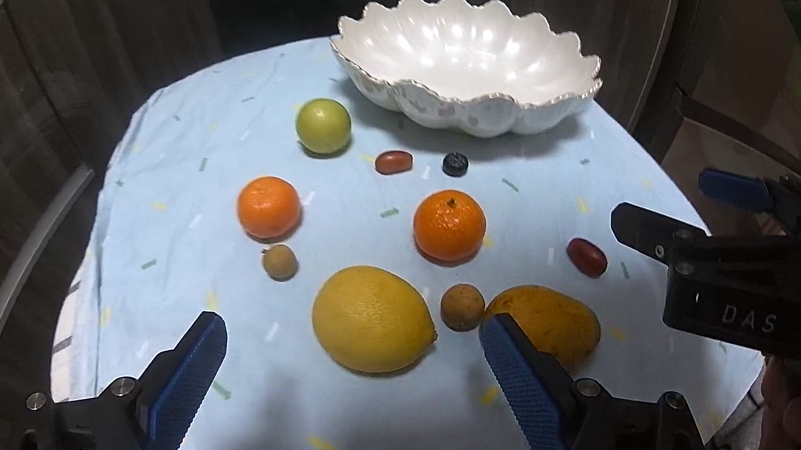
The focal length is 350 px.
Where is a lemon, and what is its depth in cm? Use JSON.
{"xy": [372, 321], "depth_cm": 15.5}
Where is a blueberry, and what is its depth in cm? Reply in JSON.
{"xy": [453, 164], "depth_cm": 27.0}
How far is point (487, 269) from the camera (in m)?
0.217
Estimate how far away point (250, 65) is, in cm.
43.9
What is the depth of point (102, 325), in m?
0.206
